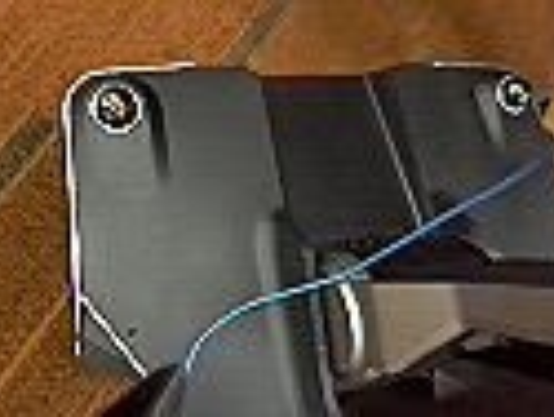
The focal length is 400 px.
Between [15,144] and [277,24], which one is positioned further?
[277,24]

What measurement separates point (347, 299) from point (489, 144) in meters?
0.362

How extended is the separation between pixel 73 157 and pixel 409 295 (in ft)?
1.120

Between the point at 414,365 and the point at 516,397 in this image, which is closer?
the point at 516,397

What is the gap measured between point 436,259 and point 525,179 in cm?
29.4

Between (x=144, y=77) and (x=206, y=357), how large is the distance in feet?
1.006

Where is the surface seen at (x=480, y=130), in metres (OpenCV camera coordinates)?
(0.278, -0.107, 0.582)

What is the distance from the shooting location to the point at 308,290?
377 millimetres

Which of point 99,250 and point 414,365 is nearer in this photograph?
point 414,365

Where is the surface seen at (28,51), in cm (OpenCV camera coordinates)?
(-43.4, -27.6, 66.5)

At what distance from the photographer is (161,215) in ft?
1.332

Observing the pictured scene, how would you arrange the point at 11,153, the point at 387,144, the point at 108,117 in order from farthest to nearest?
the point at 11,153, the point at 387,144, the point at 108,117

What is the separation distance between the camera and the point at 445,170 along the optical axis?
1.784 ft

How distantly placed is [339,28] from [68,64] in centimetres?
55.7

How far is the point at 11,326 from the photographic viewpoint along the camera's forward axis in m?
0.604

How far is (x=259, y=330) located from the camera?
0.389 metres

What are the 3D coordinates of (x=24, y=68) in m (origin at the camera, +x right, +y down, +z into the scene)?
(-0.438, -0.243, 0.659)

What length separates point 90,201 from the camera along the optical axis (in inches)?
15.37

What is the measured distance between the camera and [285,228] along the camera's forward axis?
424 millimetres

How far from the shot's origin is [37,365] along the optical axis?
0.611 meters

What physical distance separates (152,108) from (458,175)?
395mm

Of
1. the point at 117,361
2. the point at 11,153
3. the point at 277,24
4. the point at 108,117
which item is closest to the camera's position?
the point at 117,361

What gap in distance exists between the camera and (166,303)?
383 millimetres
